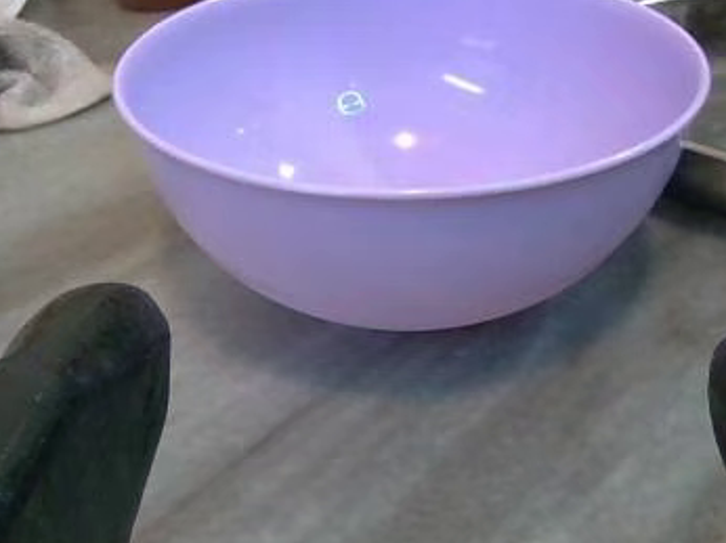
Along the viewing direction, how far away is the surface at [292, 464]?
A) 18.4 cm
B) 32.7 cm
A

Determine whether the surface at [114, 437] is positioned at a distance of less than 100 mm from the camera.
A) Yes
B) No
A

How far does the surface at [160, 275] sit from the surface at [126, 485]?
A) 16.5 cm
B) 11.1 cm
A

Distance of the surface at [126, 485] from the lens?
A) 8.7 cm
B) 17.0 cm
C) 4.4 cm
A

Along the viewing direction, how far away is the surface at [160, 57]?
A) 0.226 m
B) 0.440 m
A

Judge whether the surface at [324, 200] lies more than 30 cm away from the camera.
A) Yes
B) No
B

